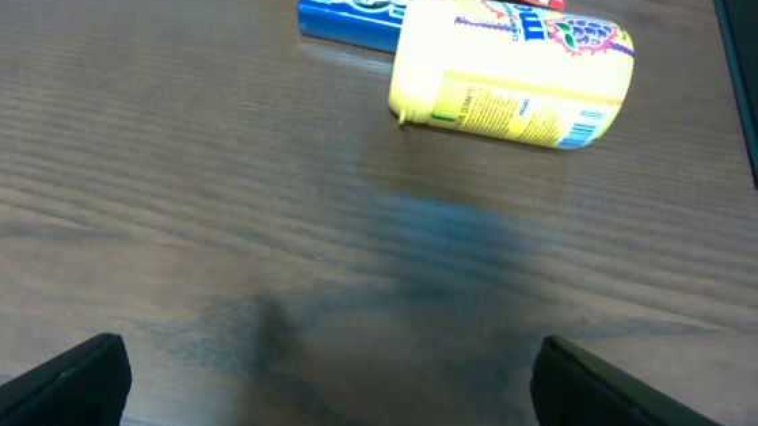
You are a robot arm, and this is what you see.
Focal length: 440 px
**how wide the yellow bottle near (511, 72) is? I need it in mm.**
54mm

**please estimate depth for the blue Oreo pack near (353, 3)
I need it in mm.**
230mm

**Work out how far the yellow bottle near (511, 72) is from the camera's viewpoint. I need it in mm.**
174mm

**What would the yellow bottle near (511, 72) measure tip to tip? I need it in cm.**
9.2cm

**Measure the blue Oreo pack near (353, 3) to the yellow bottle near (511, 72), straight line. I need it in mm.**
98mm

